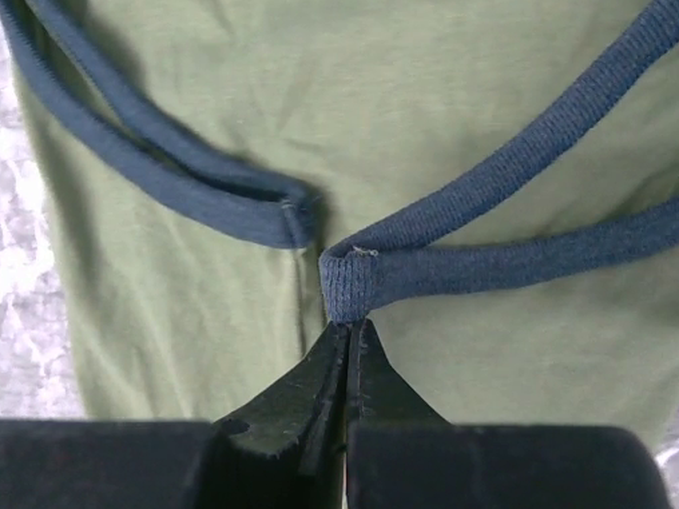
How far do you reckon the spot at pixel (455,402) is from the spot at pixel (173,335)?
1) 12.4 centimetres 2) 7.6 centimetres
1

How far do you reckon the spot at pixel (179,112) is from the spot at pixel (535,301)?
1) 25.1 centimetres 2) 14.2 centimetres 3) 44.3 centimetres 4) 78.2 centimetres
2

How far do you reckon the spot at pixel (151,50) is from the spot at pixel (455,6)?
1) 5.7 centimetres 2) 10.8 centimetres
2

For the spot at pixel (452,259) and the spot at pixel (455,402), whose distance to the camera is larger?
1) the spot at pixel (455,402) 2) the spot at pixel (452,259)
1

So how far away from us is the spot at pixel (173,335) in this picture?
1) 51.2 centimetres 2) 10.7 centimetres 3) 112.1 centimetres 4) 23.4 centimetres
4

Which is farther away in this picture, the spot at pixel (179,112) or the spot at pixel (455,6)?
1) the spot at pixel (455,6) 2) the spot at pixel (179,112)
2

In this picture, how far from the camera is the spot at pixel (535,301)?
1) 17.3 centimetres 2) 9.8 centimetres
1

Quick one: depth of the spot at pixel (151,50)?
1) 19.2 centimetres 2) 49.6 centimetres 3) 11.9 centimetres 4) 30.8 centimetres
1

